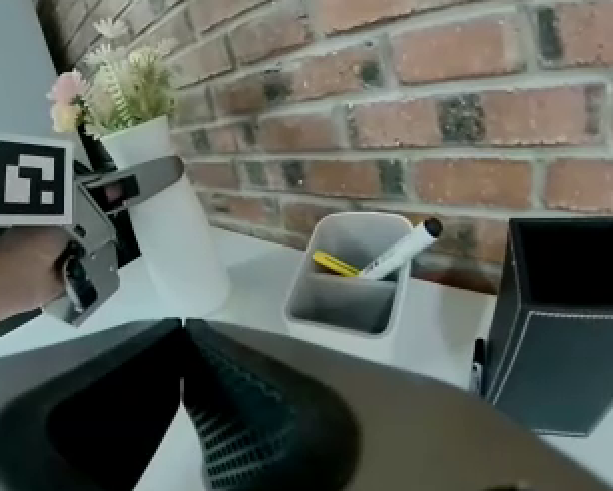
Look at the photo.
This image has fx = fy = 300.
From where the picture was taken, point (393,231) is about 31.3 centimeters away.
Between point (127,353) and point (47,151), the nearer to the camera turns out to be point (127,353).
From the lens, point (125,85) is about 21.2 centimeters away.
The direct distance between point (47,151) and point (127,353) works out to 16.7 centimeters.
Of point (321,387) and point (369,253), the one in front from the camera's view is point (321,387).
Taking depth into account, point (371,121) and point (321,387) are 27.6 centimeters apart.
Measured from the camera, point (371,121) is 29.8 centimeters away.
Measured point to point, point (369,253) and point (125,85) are 29.7 centimeters apart.
